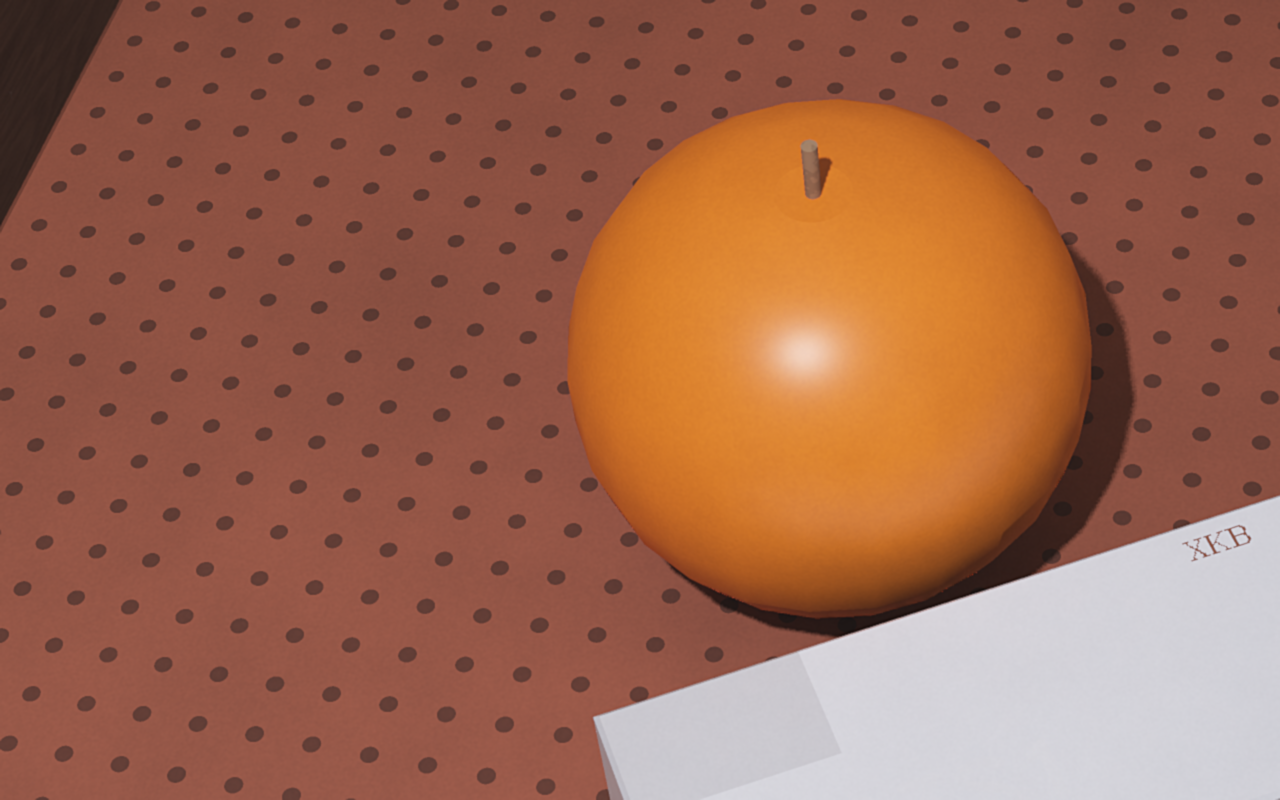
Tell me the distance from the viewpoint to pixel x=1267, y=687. about 17.7 inches
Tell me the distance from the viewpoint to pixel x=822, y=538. about 18.4 inches
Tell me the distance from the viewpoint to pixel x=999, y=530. about 18.8 inches
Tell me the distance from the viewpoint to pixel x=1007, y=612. about 18.2 inches
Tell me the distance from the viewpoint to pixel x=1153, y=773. about 17.4 inches
